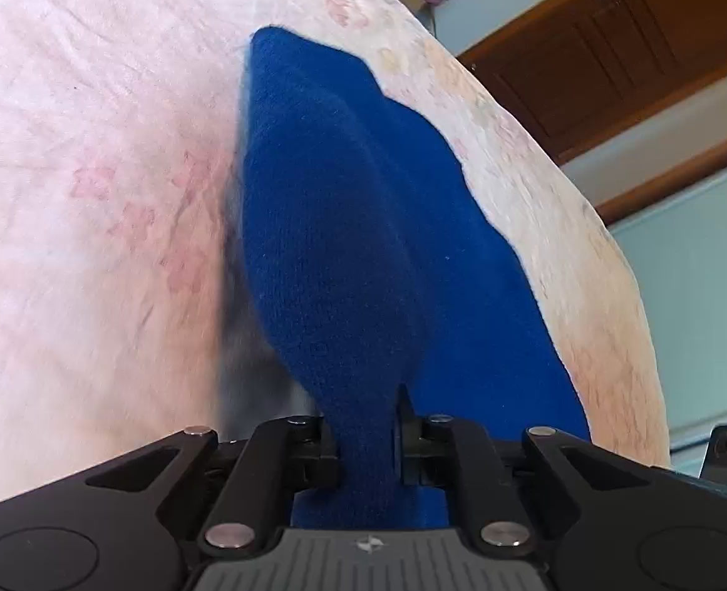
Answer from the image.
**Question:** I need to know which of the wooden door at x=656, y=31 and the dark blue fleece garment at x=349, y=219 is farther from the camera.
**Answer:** I think the wooden door.

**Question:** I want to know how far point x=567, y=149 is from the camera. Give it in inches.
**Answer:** Point x=567, y=149 sits about 95.9 inches away.

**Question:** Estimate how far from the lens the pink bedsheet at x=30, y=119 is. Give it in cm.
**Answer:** Depth: 14.0 centimeters.

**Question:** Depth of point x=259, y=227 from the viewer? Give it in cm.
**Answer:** Looks like 15.2 centimeters.

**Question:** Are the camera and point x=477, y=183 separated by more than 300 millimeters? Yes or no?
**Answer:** yes

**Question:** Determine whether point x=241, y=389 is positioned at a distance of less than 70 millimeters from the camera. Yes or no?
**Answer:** no

